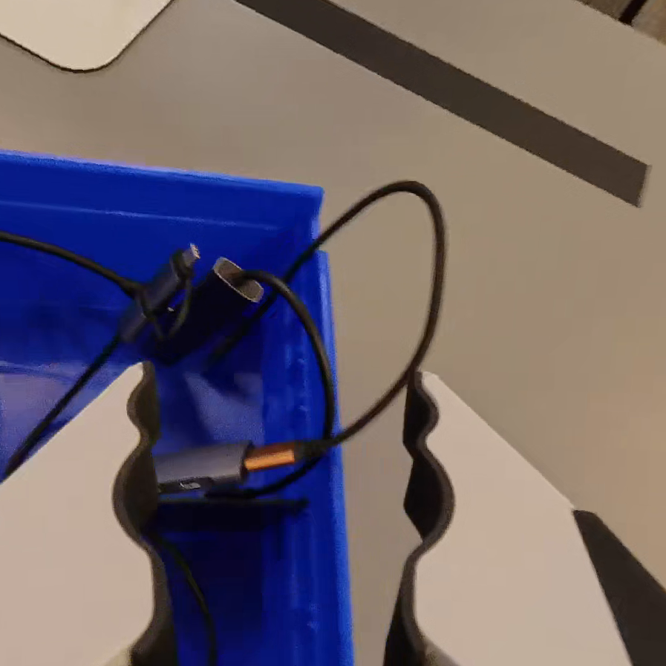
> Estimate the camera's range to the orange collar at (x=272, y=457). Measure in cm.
22.8 cm
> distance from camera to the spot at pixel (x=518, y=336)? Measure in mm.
413 mm
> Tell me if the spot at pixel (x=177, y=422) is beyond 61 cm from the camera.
Nope
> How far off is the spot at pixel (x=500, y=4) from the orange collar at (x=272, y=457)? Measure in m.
0.492 m
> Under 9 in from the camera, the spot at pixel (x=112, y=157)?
Nope
